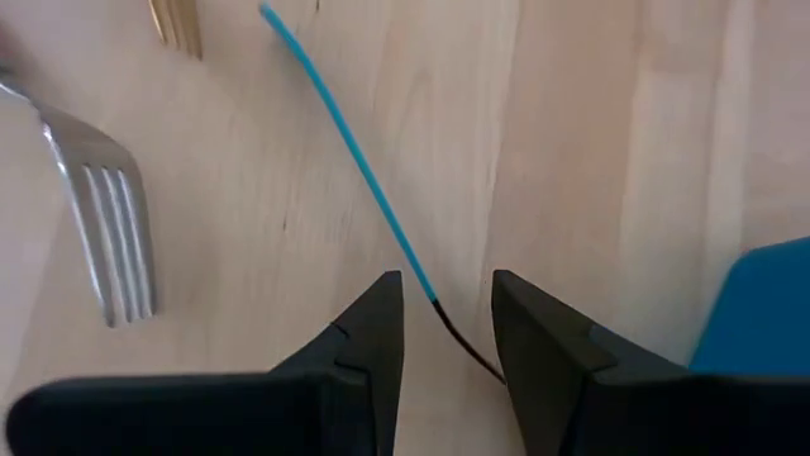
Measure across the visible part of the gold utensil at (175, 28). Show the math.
Actual span ≈ 1.4 cm
Opposite edges: (158, 31), (199, 26)
Span in the image = √((199 - 158)² + (31 - 26)²) = 41 px
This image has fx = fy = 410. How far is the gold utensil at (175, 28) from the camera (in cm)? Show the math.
Distance = focal length · actual span / span in the image = 410 · 1.4 / 41 = 14.0 cm
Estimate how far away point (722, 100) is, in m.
0.158
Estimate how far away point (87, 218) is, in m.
0.120
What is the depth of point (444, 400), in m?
0.136
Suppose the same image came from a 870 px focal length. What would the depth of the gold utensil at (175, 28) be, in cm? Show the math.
Distance = focal length · actual span / span in the image = 870 · 1.4 / 41 = 29.7 cm
